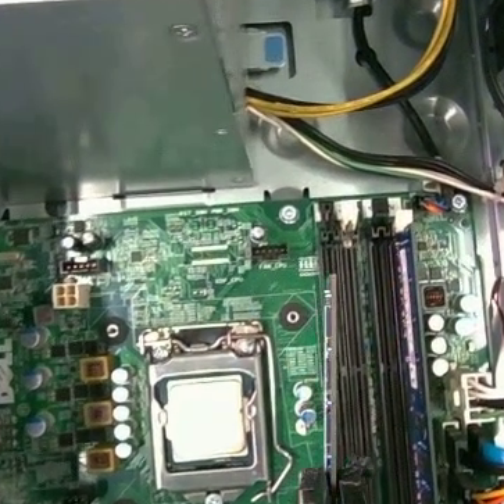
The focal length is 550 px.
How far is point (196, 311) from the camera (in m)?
0.231
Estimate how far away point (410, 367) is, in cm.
21.2
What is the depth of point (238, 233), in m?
0.234
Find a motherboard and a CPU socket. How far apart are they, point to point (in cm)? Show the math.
Motherboard: at (127, 382), depth ≈ 22.5 cm
CPU socket: at (210, 371), depth ≈ 22.4 cm
Difference across the image ≈ 3.5 cm
Depth difference = 22.5 - 22.4 = 0.1 cm
Total distance = √(difference across the image² + depth difference²) = √(3.5² + 0.1²) = 3.5 cm
